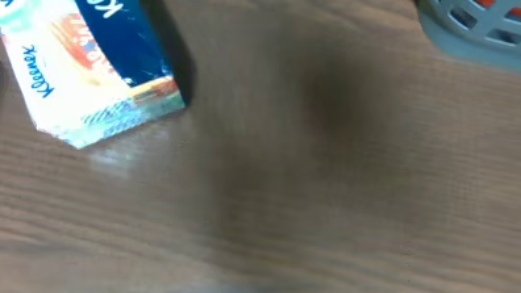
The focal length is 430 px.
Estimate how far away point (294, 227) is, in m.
0.276
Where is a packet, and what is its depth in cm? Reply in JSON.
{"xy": [95, 76], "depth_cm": 22.1}
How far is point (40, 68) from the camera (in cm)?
21.8
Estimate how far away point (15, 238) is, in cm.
25.4
